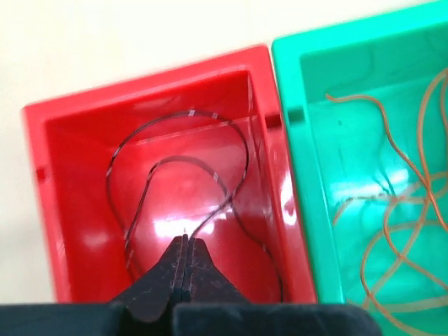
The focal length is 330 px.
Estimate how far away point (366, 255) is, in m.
0.203
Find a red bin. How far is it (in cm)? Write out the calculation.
Location: (140, 87)
Edge pixels: (43, 219), (291, 172)
Size in pixels = √((291 − 43)² + (219 − 172)²) = 252 px
Physical size ≈ 11.7 cm
Distance from the camera = focal length × physical size / size in pixels = 330 × 11.7 / 252 = 15.3 cm
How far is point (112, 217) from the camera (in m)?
0.211
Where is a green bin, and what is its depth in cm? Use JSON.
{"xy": [356, 157], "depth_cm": 20.6}
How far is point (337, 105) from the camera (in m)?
0.207
